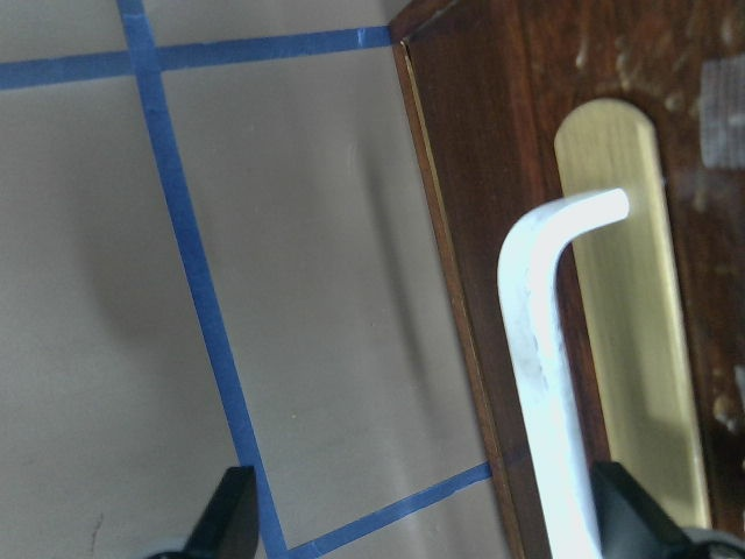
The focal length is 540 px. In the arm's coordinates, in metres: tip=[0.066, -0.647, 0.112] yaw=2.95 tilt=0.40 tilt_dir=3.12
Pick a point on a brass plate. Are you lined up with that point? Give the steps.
Brass plate: pixel (607, 144)
Going straight down, the gripper lands at: (312, 389)
Error right in the picture ~ 0.046 m
Error up in the picture ~ 0.094 m
Picture right, in the arm's axes = (cos(yaw), sin(yaw)) = (cos(2.95), sin(2.95)) = (-0.982, 0.190)
Picture up, in the arm's axes = (-sin(yaw), cos(yaw)) = (-0.190, -0.982)
Move = error right * picture right + error up * picture up = 0.046 * (-0.982, 0.190) + 0.094 * (-0.190, -0.982) = (-0.063, -0.084) m
Goal = tip + move = (0.066, -0.647) + (-0.063, -0.084) = (0.003, -0.731) m
Distance to move = sqrt((-0.063)**2 + (-0.084)**2) = 0.105 m
Lined up (within 0.02 m)? 0.105 >= 0.02, so no
